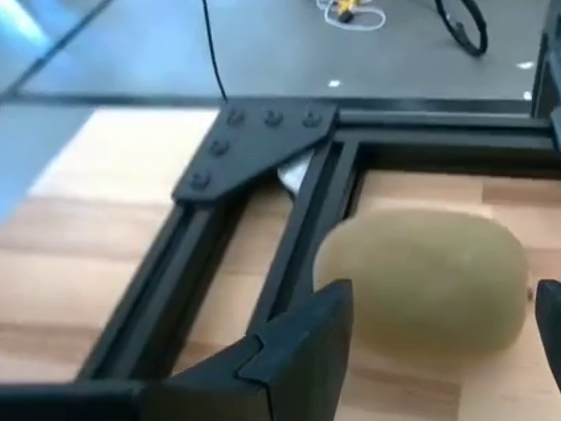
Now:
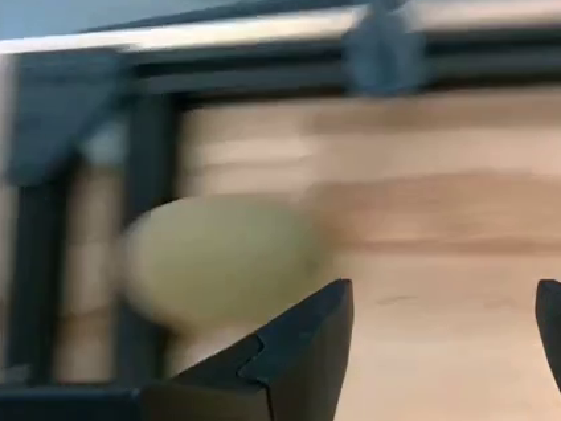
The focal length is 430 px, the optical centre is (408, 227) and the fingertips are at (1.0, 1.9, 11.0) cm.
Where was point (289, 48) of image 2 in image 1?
[492, 123]
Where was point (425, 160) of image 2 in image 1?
out of view
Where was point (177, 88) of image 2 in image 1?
[379, 143]
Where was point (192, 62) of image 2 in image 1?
[396, 127]
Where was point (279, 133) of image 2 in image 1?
[462, 197]
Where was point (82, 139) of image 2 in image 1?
[270, 174]
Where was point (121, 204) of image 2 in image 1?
[292, 235]
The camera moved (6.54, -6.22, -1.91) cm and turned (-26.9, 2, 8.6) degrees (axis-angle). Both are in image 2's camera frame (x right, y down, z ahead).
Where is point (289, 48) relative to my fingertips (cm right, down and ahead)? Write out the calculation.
Same point in image 1: (492, 123)
Lens distortion: small
Corrected for the turn = (492, 123) rotated by (26.9, -2, -8.6) degrees = (459, -153)
Disparity in y = -153 - 48 = -201 px
Pixels from centre = -153 - 227 = -380 px
Depth = (focal length × move down - pixels from centre × move ahead) / disparity = (430 × (-6.22) - (-380) × (-1.91)) / (-201) = (-2674.6 - 725.8) / (-201) = -3400.4 / (-201) = 16.9 cm
Right of the camera = (x - centre x) × depth / focal length = (289 - 408) × 16.9 / 430 = -4.7 cm
Down from the camera = (y - centre y) × depth / focal length = (48 - 227) × 16.9 / 430 = -7.0 cm
From the fingertips = (right, down, depth) - fingertips = (-4.7, -7.0, 16.9) - (1.0, 1.9, 11.0) = (-5.7, -8.9, 5.9) cm
Would the fingertips close on that exact spot? no
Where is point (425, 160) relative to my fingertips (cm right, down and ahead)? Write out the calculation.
Same point in image 1: out of view, so can't triangulate
Depth ≈ 17.8 cm
Right of the camera = (x - centre x) × depth / focal length = (425 - 408) × 17.8 / 430 = 0.7 cm
Down from the camera = (y - centre y) × depth / focal length = (160 - 227) × 17.8 / 430 = -2.8 cm
From the fingertips = (right, down, depth) - fingertips = (0.7, -2.8, 17.8) - (1.0, 1.9, 11.0) = (-0.3, -4.7, 6.8) cm
Would the fingertips close on that exact spot? no
